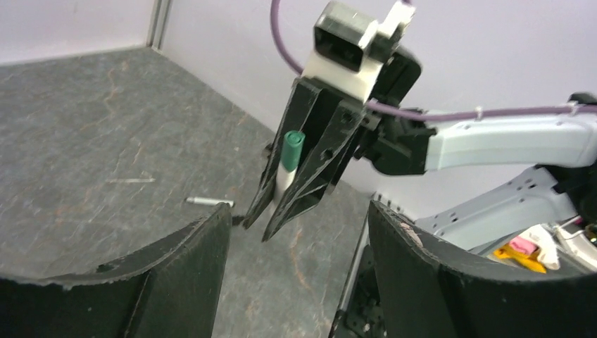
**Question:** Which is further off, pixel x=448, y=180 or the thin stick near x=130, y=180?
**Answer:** pixel x=448, y=180

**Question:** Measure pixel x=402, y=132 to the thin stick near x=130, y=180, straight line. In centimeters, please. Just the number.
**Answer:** 41.3

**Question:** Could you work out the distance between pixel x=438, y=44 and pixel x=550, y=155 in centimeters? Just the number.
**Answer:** 36.2

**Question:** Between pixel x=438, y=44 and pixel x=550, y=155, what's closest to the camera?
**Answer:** pixel x=550, y=155

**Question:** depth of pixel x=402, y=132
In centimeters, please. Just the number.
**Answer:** 33.1

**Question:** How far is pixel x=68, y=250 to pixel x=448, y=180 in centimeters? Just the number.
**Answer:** 73.3

